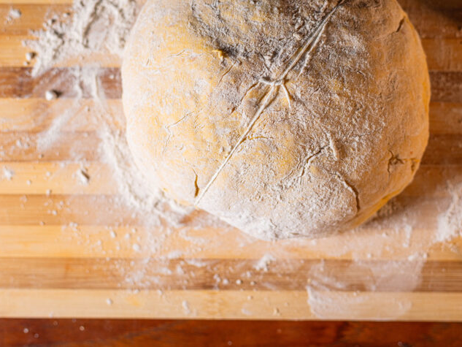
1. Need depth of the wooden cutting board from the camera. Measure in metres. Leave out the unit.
0.382
